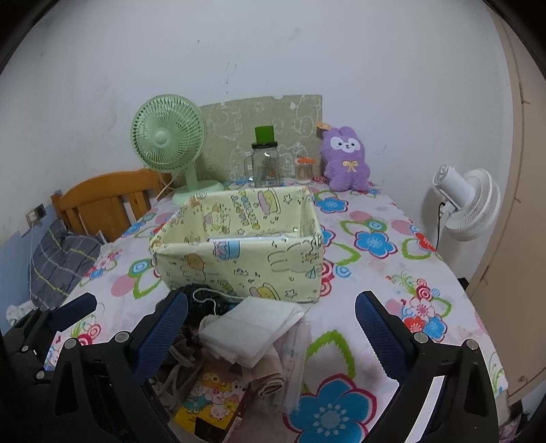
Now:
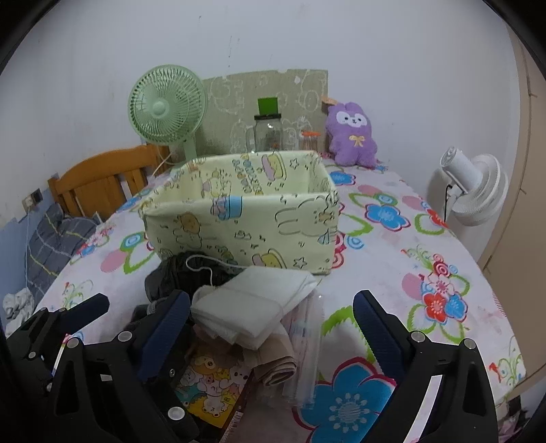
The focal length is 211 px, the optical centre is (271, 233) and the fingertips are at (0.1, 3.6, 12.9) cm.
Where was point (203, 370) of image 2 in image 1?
[209, 383]
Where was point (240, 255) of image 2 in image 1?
[239, 287]
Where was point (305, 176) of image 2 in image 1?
[297, 210]
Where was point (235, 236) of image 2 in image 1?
[234, 273]
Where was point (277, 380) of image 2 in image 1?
[268, 391]
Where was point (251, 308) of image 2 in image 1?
[248, 334]
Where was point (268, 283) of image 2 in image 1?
[262, 313]
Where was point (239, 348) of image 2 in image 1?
[238, 366]
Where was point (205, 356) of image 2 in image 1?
[211, 373]
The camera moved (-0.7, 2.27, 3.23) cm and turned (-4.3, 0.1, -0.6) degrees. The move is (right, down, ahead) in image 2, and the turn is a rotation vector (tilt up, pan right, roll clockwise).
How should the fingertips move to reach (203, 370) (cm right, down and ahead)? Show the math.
Same point in image 1: (209, 383)
Lens distortion: too large to triangulate
Depth ≈ 12.3 cm
Right of the camera ≈ -4.9 cm
Down from the camera ≈ 9.9 cm
Offset = (right, down, depth) - fingertips = (-4.9, 9.9, 12.3) - (0.1, 3.6, 12.9) = (-5.0, 6.3, -0.6) cm
Between the fingers? no
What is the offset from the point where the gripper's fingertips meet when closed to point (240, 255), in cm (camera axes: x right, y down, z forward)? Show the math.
Same point in image 1: (239, 287)
Lens distortion: too large to triangulate
Depth ≈ 20.6 cm
Right of the camera = (x - centre x) * depth / focal length = (240 - 271) * 20.6 / 211 = -3.0 cm
Down from the camera = (y - centre y) * depth / focal length = (255 - 233) * 20.6 / 211 = 2.1 cm
Offset = (right, down, depth) - fingertips = (-3.0, 2.1, 20.6) - (0.1, 3.6, 12.9) = (-3.1, -1.5, 7.7) cm
Between the fingers? no
